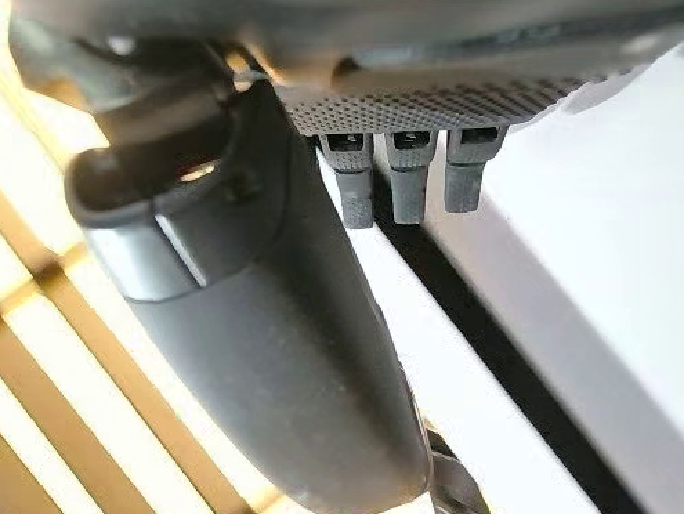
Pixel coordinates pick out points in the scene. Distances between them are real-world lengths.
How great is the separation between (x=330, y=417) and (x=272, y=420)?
0.010 m

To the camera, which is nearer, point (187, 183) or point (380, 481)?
point (187, 183)

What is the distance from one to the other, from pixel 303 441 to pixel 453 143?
109 millimetres

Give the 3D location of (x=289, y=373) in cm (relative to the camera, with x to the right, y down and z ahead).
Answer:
(-0.8, 1.9, 6.6)

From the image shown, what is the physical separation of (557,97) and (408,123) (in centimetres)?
3.2

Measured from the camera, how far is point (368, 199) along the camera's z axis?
0.171 m

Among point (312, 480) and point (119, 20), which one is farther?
point (312, 480)

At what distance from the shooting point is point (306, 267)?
0.200 ft

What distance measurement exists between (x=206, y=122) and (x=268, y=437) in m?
0.051

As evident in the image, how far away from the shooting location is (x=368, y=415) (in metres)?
0.078

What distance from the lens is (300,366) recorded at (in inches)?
2.59

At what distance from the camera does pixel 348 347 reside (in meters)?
0.070

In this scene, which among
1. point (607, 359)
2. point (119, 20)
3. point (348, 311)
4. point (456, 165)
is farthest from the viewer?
point (607, 359)

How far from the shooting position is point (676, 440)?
23.2 centimetres

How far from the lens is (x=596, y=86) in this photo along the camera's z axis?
0.969 ft

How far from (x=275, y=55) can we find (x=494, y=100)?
1.66 inches

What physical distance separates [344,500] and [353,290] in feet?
0.164

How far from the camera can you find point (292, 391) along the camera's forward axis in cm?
6.8

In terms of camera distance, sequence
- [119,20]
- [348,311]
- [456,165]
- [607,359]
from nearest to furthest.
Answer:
[119,20] < [348,311] < [456,165] < [607,359]

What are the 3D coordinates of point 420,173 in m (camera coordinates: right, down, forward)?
(0.032, -0.033, 0.169)

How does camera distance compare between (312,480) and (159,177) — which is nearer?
(159,177)

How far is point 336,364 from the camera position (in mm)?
69

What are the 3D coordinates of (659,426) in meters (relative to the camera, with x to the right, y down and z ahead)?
(0.195, 0.103, 0.233)
